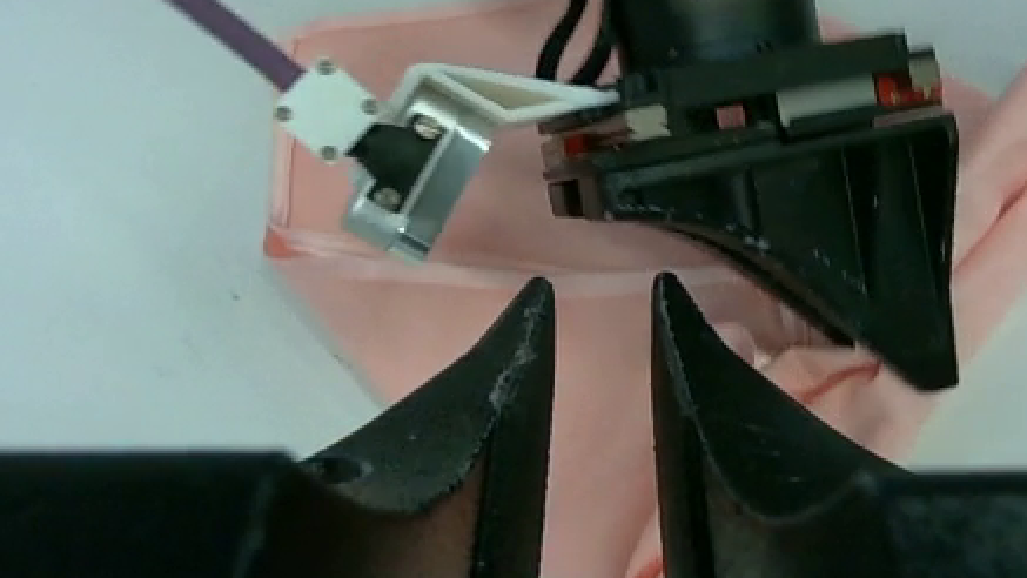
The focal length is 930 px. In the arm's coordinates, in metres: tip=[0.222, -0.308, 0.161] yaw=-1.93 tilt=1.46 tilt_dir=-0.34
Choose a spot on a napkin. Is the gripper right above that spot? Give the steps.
Napkin: pixel (1016, 179)
Going straight down, the gripper lands at: (712, 514)
Offset right in the image ≈ 0.108 m
Offset up in the image ≈ 0.097 m
Image right, in the arm's axes = (cos(yaw), sin(yaw)) = (cos(-1.93), sin(-1.93)) = (-0.352, -0.936)
Image up, in the arm's axes = (-sin(yaw), cos(yaw)) = (0.936, -0.352)
Move = offset right · image right + offset up · image up = 0.108 · (-0.352, -0.936) + 0.097 · (0.936, -0.352) = (0.053, -0.135) m
Goal = tip + move = (0.222, -0.308) + (0.053, -0.135) = (0.275, -0.443) m
Length of the move = √(0.053² + (-0.135)²) = 0.145 m
Lined up (within 0.02 m)? 0.145 ≥ 0.02, so no
